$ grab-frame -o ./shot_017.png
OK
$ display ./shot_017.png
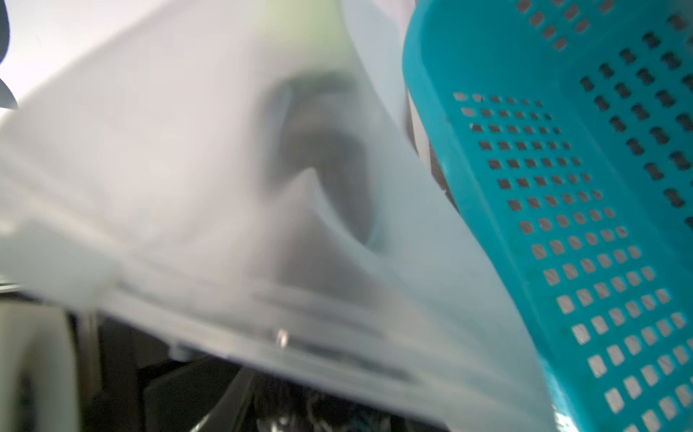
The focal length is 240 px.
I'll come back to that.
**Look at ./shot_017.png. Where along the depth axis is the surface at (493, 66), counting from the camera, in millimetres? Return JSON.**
{"value_mm": 149}

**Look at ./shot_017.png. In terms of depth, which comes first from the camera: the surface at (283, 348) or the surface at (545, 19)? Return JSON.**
{"value": "surface at (283, 348)"}

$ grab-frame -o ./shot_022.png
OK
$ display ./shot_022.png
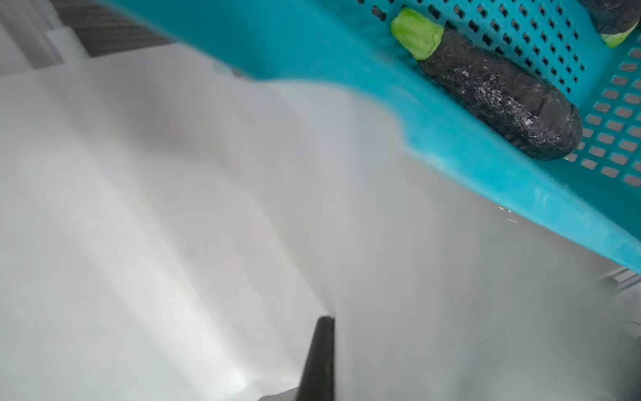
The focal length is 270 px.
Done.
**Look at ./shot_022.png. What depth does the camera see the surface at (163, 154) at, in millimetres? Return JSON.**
{"value_mm": 130}

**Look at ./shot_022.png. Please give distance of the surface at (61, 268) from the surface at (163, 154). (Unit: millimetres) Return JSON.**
{"value_mm": 71}

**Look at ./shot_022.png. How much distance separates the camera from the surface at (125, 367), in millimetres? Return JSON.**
{"value_mm": 175}

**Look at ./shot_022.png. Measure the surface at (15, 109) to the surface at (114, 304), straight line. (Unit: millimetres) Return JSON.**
{"value_mm": 97}

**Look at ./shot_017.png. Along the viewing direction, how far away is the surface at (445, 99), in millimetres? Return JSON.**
{"value_mm": 128}

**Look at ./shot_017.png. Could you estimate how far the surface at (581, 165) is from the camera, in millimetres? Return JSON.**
{"value_mm": 146}

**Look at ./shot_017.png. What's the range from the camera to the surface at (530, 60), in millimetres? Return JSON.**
{"value_mm": 155}

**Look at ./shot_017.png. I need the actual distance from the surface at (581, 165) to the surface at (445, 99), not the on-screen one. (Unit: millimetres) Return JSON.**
{"value_mm": 97}

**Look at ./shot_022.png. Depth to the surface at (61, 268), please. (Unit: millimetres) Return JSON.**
{"value_mm": 137}

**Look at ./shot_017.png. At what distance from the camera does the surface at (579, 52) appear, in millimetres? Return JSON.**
{"value_mm": 153}

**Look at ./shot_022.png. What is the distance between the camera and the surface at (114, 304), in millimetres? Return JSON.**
{"value_mm": 155}

